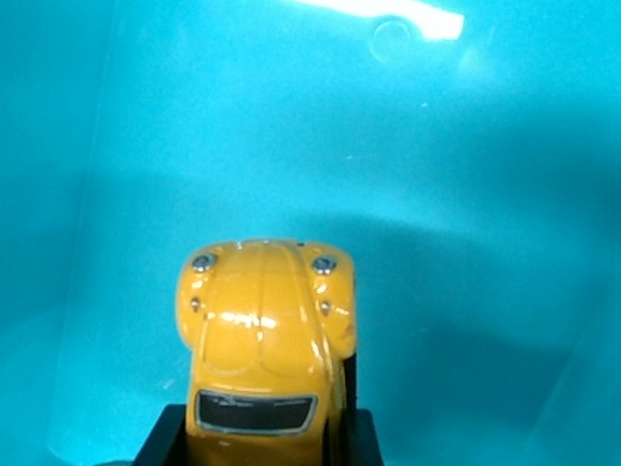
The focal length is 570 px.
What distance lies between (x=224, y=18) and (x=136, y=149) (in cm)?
6.7

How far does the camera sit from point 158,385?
278 mm

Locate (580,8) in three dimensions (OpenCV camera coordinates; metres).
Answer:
(0.094, -0.079, 0.201)

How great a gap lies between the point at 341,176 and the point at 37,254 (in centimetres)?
12.8

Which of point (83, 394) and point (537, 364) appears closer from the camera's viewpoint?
point (537, 364)

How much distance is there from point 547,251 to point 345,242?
80 millimetres

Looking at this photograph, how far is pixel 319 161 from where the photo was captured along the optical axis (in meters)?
0.234

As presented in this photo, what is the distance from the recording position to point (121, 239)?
25.9 cm

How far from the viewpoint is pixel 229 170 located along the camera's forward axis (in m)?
0.242

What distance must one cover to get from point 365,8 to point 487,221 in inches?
3.73

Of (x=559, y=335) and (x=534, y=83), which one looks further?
(x=559, y=335)

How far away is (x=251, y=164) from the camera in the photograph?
0.786 ft

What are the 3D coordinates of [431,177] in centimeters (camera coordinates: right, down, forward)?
(4.8, -2.2, 22.7)

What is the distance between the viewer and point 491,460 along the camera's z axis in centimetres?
25.3

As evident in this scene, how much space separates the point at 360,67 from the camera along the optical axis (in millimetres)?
221

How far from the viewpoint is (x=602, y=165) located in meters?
0.212

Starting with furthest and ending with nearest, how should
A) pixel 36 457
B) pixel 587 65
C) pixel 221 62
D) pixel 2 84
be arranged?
pixel 36 457 → pixel 221 62 → pixel 587 65 → pixel 2 84

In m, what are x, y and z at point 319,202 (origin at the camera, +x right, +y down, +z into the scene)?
(0.004, -0.012, 0.239)

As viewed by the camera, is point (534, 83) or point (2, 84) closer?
point (2, 84)

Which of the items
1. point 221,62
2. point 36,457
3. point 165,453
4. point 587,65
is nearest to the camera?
point 165,453

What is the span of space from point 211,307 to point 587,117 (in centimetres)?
15.5

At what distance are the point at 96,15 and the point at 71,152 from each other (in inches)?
2.14

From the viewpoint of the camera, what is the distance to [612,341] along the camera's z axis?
0.731ft
